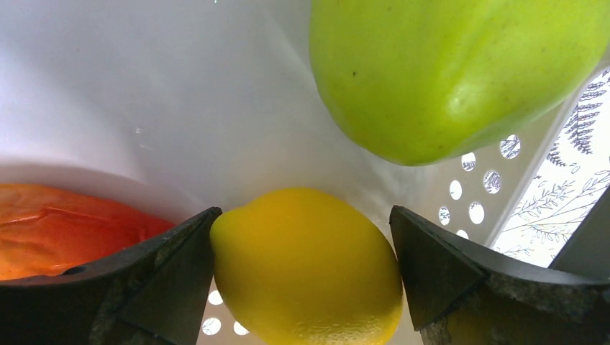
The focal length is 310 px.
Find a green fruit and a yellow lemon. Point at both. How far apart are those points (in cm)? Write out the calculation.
Green fruit: pixel (446, 71), depth ≈ 6.2 cm
Yellow lemon: pixel (308, 266), depth ≈ 10.3 cm
Offset in the image plane ≈ 5.8 cm
Depth offset = 10.3 − 6.2 = 4.1 cm
Straight-line distance = √(offset in the image plane² + depth offset²) = √(5.8² + 4.1²) = 7.1 cm
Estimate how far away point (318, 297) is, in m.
0.10
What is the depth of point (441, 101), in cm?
6.6
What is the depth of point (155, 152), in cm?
13.6
